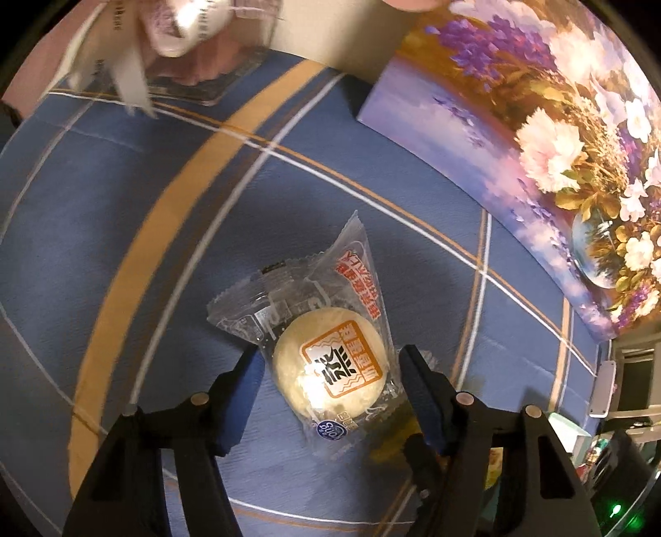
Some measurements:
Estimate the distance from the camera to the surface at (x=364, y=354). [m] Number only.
0.098
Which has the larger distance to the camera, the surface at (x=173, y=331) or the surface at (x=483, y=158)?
surface at (x=483, y=158)
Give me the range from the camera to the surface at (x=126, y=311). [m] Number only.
0.115
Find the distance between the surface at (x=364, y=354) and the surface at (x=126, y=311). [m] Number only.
0.136
